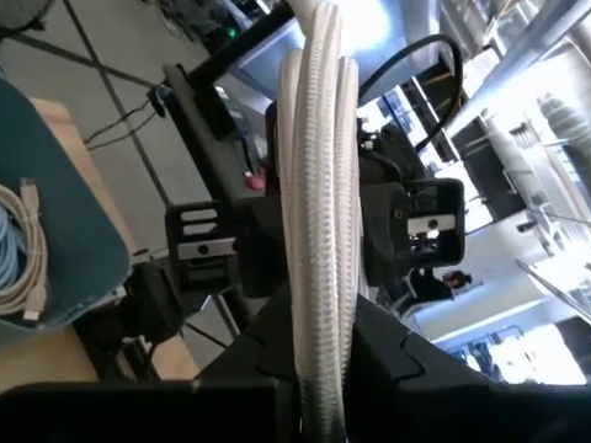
1. Give me the depth of the bin @ (63, 185).
0.46m.
2. Judging from the image, how far is the bin @ (63, 185) from the spot at (505, 343)?
5.21m.
3. Check if the spot at (22, 49) is closer to camera than the spot at (117, 279). (Y/N)
N.
